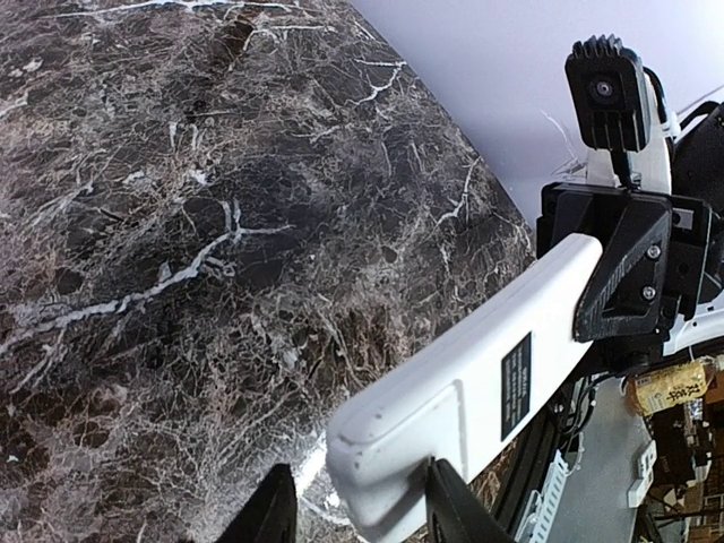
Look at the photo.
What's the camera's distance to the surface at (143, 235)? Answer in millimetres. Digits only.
212
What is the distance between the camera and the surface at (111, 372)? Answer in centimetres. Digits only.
17.6
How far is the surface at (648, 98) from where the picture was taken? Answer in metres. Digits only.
0.138
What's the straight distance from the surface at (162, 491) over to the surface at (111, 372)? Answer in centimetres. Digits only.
7.0
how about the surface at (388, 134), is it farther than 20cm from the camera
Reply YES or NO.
YES
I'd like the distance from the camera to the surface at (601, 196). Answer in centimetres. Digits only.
16.4
